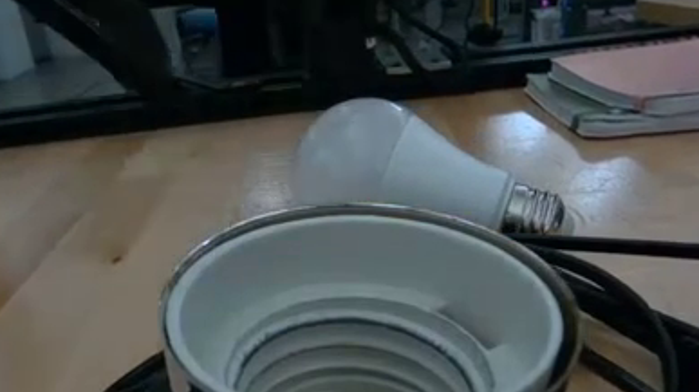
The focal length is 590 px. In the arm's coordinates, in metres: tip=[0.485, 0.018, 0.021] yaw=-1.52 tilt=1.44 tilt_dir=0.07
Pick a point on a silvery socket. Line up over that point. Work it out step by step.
Silvery socket: at (367, 356)
Going straight down, the gripper lands at: (329, 363)
Offset right in the image ≈ 0.007 m
Offset up in the image ≈ 0.002 m
Image right, in the arm's axes = (cos(yaw), sin(yaw)) = (cos(-1.52), sin(-1.52)) = (0.051, -0.999)
Image up, in the arm's axes = (-sin(yaw), cos(yaw)) = (0.999, 0.051)
Move = offset right × image right + offset up × image up = 0.007 × (0.051, -0.999) + 0.002 × (0.999, 0.051) = (0.002, -0.007) m
New position = tip + move = (0.485, 0.018) + (0.002, -0.007) = (0.487, 0.011) m
Length of the move = √(0.002² + (-0.007)²) = 0.007 m
Lined up before the move (within 0.02 m)? 0.007 < 0.02, so yes
